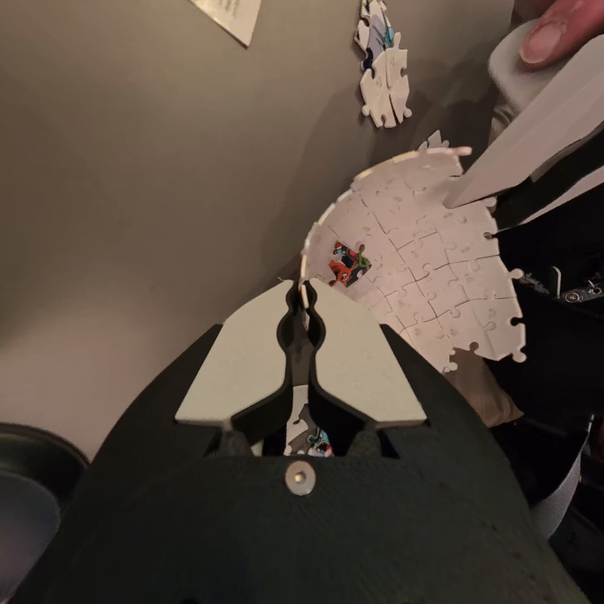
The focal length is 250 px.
Prompt: What's the 3D distance point (205, 366) to point (394, 247) in centimetres?
Response: 13.8 cm

Prompt: How far does point (421, 258) sit from point (131, 159) in centimetres?
Response: 16.7 cm

Prompt: I want to know how far point (421, 258) is from the camera. Give it in centimetres.
Response: 16.7 cm

